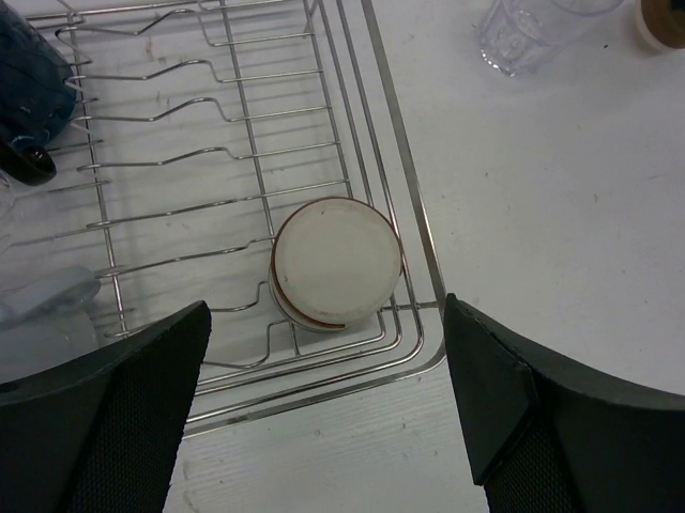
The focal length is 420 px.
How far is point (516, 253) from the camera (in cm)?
34.3
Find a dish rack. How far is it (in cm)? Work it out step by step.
Pixel: (225, 114)
Edges: (56, 235), (409, 148)
Size in the image = √((409 - 56)² + (235 - 148)²) = 364 px
Physical size ≈ 27.6 cm
Distance from the camera = focal length · physical size / size in the image = 420 · 27.6 / 364 = 31.8 cm
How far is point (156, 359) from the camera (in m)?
0.11
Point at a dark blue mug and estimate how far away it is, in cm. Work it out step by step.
Pixel: (36, 100)
Edges: (37, 32), (37, 184)
Size in the image = 184 - 32 = 152 px
Physical size ≈ 9.4 cm
Distance from the camera = focal length · physical size / size in the image = 420 · 9.4 / 152 = 26.0 cm
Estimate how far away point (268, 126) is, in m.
0.33
